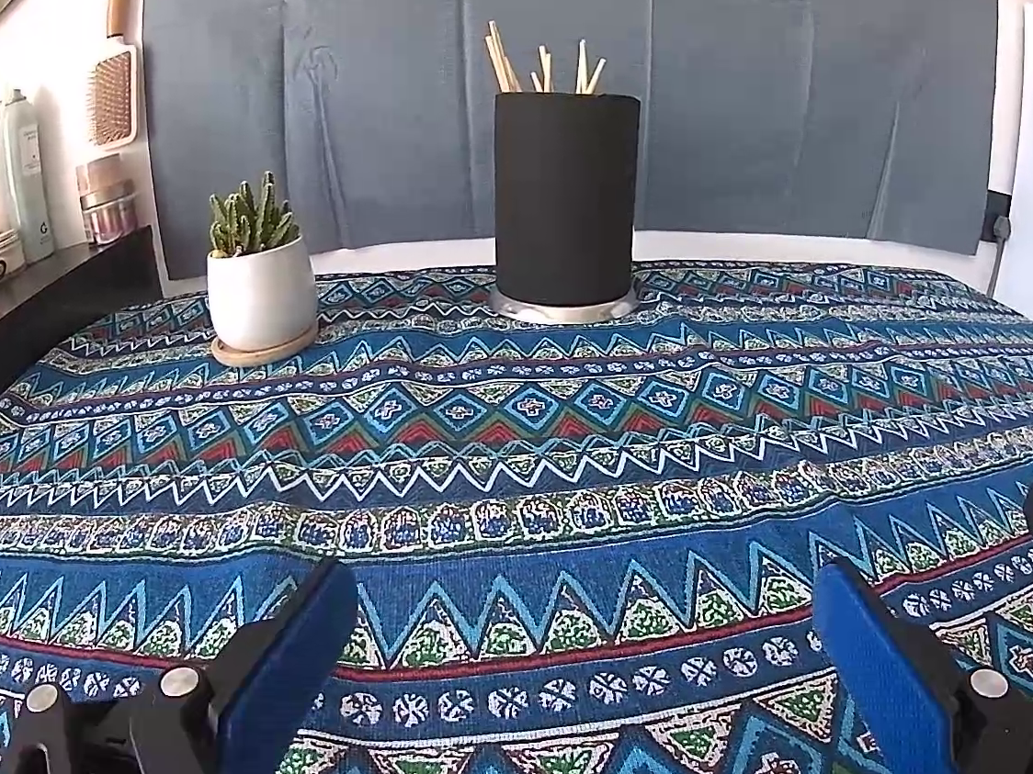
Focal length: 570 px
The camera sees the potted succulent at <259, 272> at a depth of twelve inches.
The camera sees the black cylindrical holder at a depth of fourteen inches.
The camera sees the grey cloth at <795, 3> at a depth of twenty-one inches.
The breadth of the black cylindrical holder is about four inches.
